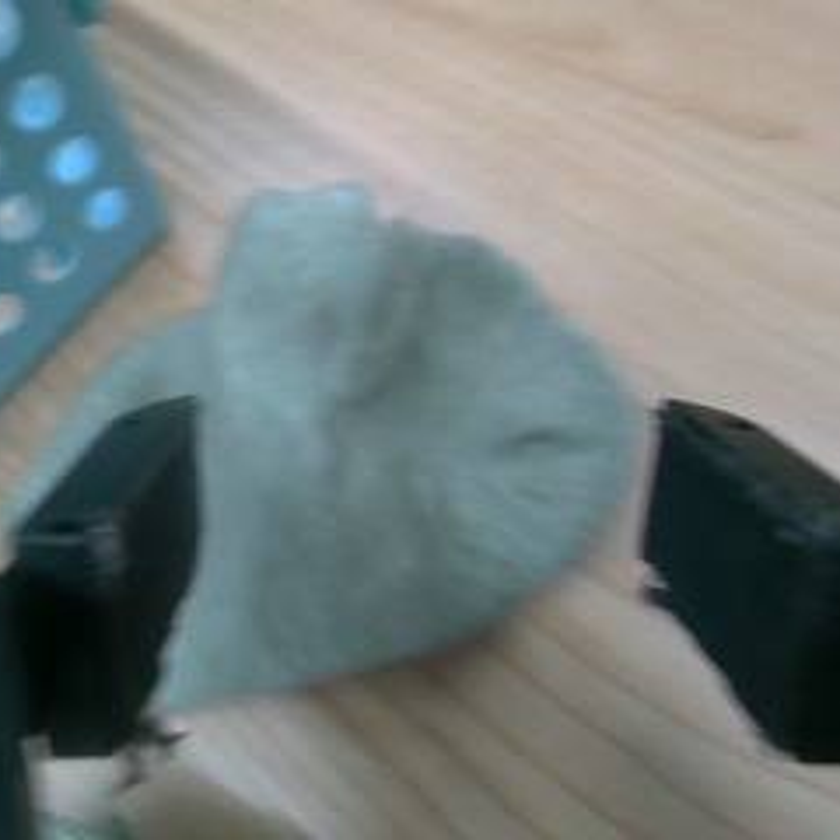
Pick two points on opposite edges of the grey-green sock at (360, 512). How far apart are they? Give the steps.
Real span ≈ 9.3 cm
Edge pixels: (169, 321), (478, 631)
Span in pixels = √((478 − 169)² + (631 − 321)²) = 438 px
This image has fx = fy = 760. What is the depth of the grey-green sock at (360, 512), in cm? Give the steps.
Distance = focal length × real span / span in pixels = 760 × 9.3 / 438 = 16.1 cm
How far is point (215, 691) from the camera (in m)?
0.14
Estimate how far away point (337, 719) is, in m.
0.14
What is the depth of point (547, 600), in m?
0.14
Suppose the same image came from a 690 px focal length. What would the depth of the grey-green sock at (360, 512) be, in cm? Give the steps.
Distance = focal length × real span / span in pixels = 690 × 9.3 / 438 = 14.7 cm
